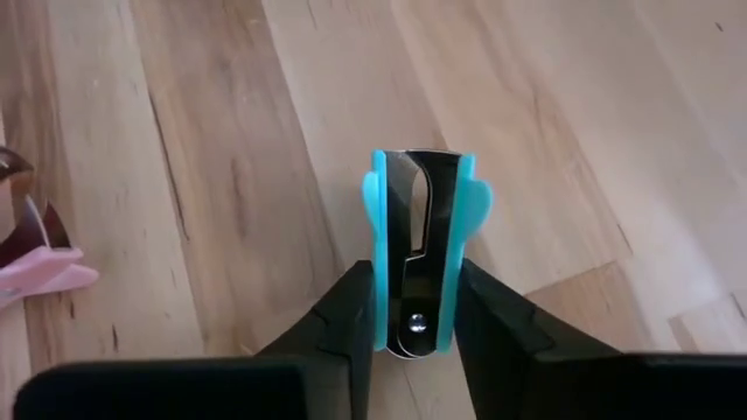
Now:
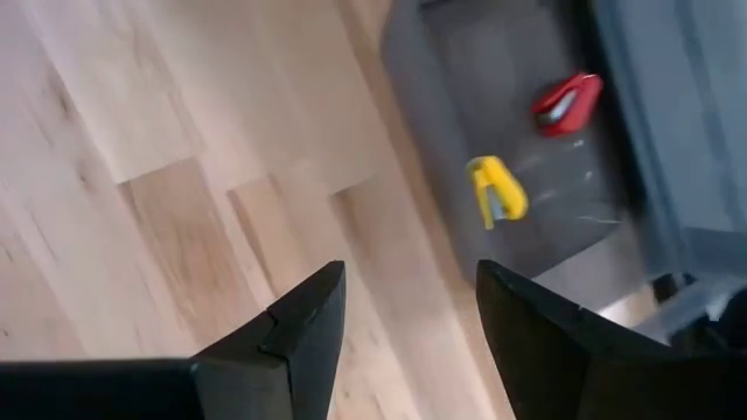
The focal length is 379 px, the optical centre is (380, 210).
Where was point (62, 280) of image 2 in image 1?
out of view
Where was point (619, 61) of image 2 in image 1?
out of view
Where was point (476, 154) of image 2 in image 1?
out of view
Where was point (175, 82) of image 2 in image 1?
[586, 156]
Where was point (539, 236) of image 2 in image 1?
out of view
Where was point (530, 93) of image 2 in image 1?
out of view
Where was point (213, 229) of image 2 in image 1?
hidden
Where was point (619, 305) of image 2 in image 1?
out of view
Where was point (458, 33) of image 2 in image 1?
out of view
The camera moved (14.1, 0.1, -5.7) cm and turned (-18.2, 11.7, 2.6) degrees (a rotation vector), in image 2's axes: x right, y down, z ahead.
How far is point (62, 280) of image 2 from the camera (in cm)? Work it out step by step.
Same point in image 1: out of view, so can't triangulate
Estimated depth ~ 17.4 cm
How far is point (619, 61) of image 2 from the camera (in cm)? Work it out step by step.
Same point in image 1: out of view, so can't triangulate
Estimated depth ~ 22.0 cm
